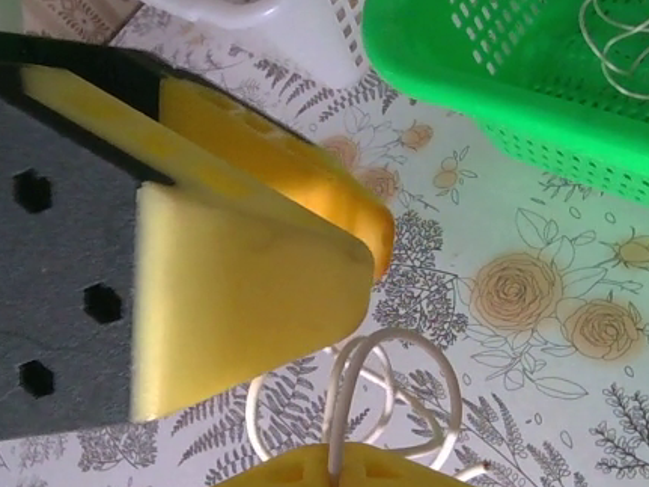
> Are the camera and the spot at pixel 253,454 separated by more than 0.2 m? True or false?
True.
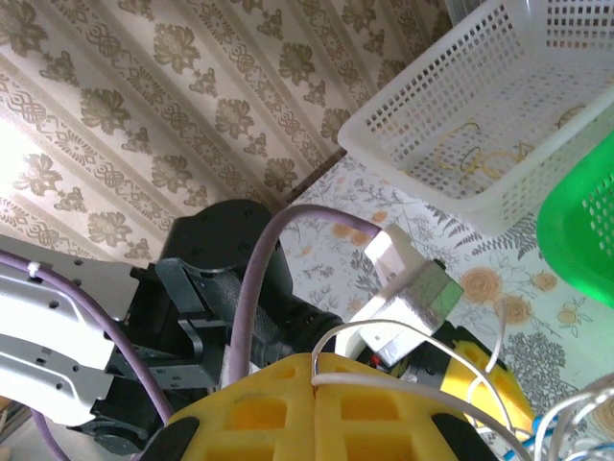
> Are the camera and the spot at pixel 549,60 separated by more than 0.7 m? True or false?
False.
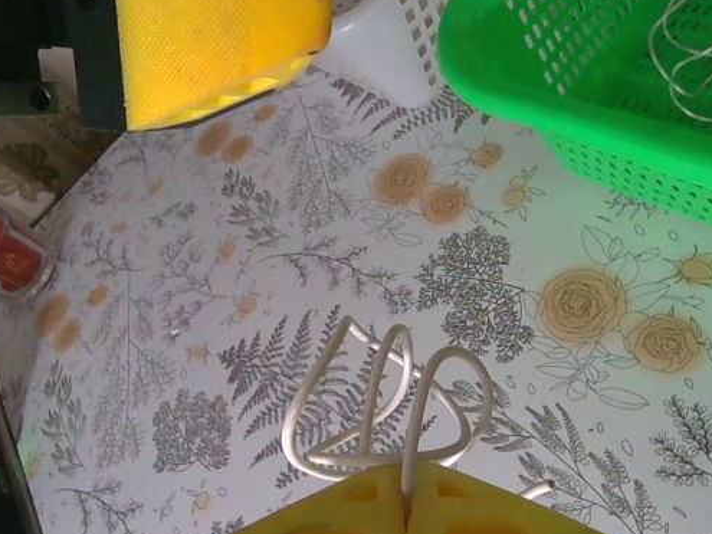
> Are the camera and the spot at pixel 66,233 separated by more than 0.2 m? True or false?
True.
